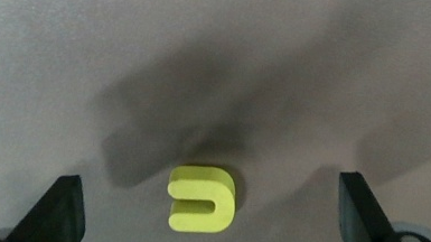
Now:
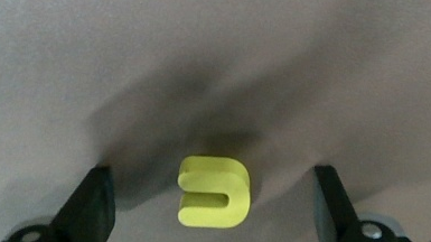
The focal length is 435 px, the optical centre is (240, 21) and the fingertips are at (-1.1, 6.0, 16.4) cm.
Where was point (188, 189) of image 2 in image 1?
[177, 197]
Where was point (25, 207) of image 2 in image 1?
[19, 203]
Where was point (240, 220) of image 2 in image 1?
[226, 224]
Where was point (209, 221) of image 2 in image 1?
[198, 226]
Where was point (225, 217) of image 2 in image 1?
[213, 222]
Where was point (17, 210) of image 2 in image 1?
[12, 205]
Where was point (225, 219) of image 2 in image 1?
[213, 223]
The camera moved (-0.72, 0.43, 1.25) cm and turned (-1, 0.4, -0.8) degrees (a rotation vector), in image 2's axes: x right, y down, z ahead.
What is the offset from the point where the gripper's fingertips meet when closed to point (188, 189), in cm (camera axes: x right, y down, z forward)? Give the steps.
Match in image 1: (177, 197)
Lens distortion: small
Corrected for the turn = (177, 197) rotated by (1, -0.4, 0.8) degrees = (172, 187)
Disparity in x = 172 - 188 = -16 px
Pixels from centre = 172 - 240 = -68 px
Depth = (focal length · move right - pixels from centre · move ahead) / disparity = (435 · (-0.72) - (-68) · 1.25) / (-16) = (-313.2 - (-85)) / (-16) = -228.2 / (-16) = 14.3 cm
Right of the camera = (x - centre x) · depth / focal length = (188 - 240) · 14.3 / 435 = -1.7 cm
Down from the camera = (y - centre y) · depth / focal length = (189 - 21) · 14.3 / 435 = 5.5 cm
Offset = (right, down, depth) - fingertips = (-1.7, 5.5, 14.3) - (-1.1, 6.0, 16.4) = (-0.6, -0.5, -2.1) cm
Between the fingers? yes
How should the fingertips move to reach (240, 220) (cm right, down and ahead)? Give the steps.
Match in image 1: (226, 224)
Lens distortion: small
Corrected for the turn = (226, 224) rotated by (1, -0.4, 0.8) degrees = (220, 215)
Disparity in x = 220 - 240 = -20 px
Pixels from centre = 220 - 240 = -20 px
Depth = (focal length · move right - pixels from centre · move ahead) / disparity = (435 · (-0.72) - (-20) · 1.25) / (-20) = (-313.2 - (-25)) / (-20) = -288.2 / (-20) = 14.4 cm
Right of the camera = (x - centre x) · depth / focal length = (240 - 240) · 14.4 / 435 = 0.0 cm
Down from the camera = (y - centre y) · depth / focal length = (220 - 21) · 14.4 / 435 = 6.6 cm
Offset = (right, down, depth) - fingertips = (0.0, 6.6, 14.4) - (-1.1, 6.0, 16.4) = (1.1, 0.6, -2.0) cm
Between the fingers? yes
